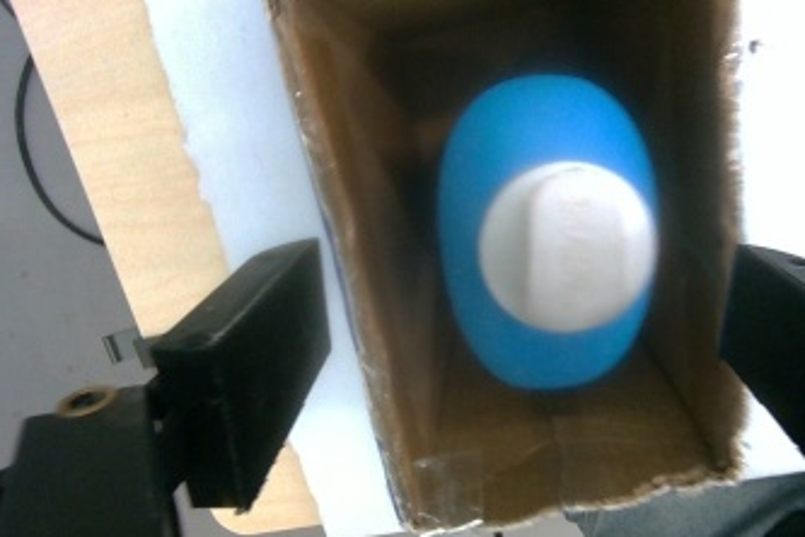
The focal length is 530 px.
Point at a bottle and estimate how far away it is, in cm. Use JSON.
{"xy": [545, 146], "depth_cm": 10.8}
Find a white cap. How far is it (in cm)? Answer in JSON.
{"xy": [569, 245], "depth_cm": 10.0}
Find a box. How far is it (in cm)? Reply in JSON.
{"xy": [358, 264], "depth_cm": 13.3}
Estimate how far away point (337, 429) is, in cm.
33.1
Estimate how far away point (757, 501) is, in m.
0.439
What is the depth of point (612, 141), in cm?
11.4
